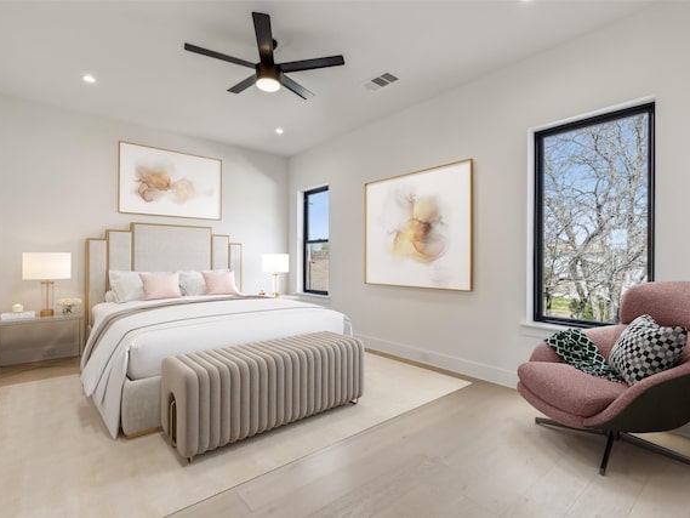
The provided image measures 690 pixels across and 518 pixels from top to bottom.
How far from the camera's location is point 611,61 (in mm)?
2681

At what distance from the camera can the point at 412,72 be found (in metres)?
3.36

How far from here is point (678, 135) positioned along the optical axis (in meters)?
2.40

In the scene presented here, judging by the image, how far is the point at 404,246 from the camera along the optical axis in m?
4.17

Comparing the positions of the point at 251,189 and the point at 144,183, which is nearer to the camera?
the point at 144,183

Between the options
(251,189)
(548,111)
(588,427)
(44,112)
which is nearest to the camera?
(588,427)

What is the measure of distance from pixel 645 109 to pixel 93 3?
396cm

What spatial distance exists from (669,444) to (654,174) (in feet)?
5.83

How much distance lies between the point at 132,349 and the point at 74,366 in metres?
2.19

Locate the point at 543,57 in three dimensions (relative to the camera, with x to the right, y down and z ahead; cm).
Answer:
(168, -170, 304)

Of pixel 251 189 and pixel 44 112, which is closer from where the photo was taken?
pixel 44 112

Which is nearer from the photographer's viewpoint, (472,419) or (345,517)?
(345,517)

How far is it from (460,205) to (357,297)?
6.21ft

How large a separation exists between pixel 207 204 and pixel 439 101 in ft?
11.1

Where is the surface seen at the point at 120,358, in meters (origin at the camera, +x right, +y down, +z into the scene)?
(-1.42, 0.63, 2.26)

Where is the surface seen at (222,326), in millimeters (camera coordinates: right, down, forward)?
(-913, 506, 2658)

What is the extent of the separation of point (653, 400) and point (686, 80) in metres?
2.09

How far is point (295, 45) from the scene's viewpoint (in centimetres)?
290

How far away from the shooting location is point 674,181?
2.41 meters

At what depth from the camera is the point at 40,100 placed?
3.88m

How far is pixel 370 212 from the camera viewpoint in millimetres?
4597

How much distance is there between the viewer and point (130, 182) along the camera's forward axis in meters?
4.55

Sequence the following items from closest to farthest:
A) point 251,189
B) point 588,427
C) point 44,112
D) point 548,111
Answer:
point 588,427 < point 548,111 < point 44,112 < point 251,189
